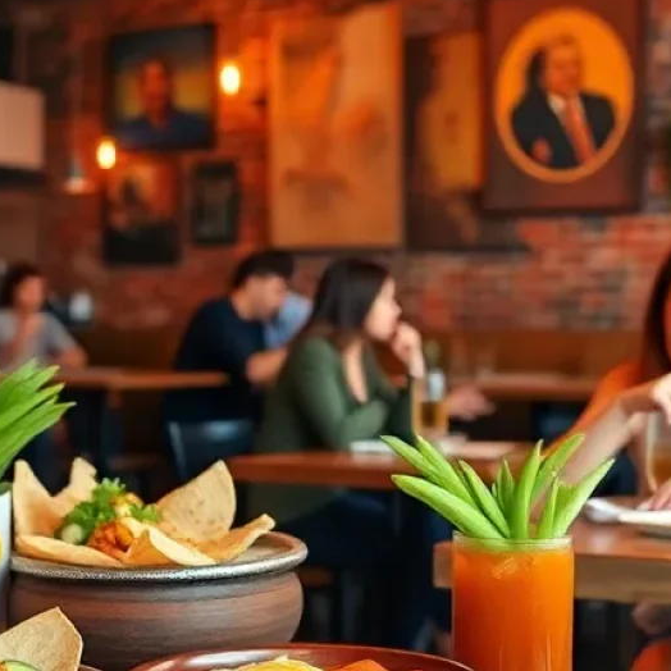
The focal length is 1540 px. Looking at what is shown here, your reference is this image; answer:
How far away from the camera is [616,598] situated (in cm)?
211

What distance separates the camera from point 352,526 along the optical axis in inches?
171

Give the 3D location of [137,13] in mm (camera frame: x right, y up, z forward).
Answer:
(-1216, 1977, 9494)

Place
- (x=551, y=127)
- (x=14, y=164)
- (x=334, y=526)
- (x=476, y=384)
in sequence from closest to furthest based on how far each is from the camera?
(x=334, y=526)
(x=476, y=384)
(x=551, y=127)
(x=14, y=164)

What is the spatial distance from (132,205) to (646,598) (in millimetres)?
7628

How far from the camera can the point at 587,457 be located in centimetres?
276

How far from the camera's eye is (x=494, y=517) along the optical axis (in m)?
1.23

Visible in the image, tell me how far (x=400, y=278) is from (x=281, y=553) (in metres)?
7.23

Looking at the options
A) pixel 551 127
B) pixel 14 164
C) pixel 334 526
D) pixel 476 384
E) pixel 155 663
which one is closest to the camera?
pixel 155 663

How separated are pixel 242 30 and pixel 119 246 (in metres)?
1.52

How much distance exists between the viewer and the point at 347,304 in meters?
4.71

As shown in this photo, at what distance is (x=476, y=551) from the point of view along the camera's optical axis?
47.2 inches

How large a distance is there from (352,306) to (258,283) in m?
2.06

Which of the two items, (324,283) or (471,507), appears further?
(324,283)

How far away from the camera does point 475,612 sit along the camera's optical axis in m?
1.20

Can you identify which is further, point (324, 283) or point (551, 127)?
point (551, 127)

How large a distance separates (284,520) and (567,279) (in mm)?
4132

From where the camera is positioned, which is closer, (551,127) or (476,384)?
(476,384)

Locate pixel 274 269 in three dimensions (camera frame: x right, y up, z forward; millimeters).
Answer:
(-265, 287, 6718)

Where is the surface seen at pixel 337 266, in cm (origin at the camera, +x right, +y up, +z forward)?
(1, 21, 472)

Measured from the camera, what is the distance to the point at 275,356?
21.4 ft

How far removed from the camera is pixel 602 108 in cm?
790

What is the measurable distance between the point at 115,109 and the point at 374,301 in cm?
513
